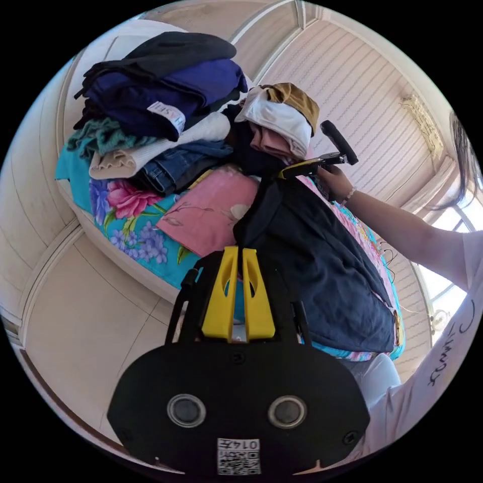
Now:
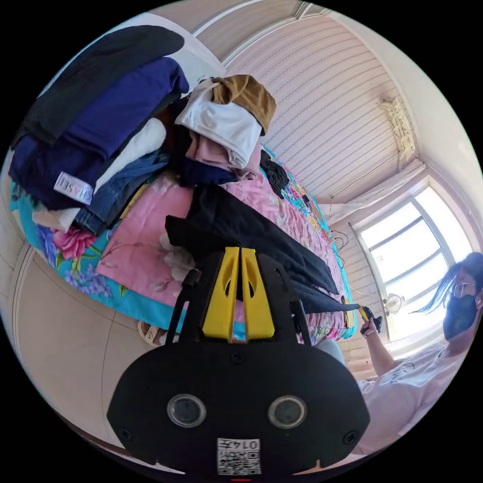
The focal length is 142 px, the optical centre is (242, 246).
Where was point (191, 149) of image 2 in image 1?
[255, 139]
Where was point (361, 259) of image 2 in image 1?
[410, 274]
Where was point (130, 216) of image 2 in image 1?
[199, 186]
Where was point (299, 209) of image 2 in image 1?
[348, 218]
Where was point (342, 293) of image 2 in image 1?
[394, 307]
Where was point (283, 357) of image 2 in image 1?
on the gripper
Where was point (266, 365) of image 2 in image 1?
on the gripper
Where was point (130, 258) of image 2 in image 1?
[198, 220]
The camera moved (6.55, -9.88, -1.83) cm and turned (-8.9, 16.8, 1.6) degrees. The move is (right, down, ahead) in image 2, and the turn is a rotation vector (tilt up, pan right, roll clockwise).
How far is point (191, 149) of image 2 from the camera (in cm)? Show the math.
In image 1: (255, 139)
Lens distortion: too large to triangulate
Depth: about 28.3 cm
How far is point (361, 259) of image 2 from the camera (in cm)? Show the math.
In image 1: (410, 274)
Lens distortion: too large to triangulate
Depth: about 168.0 cm
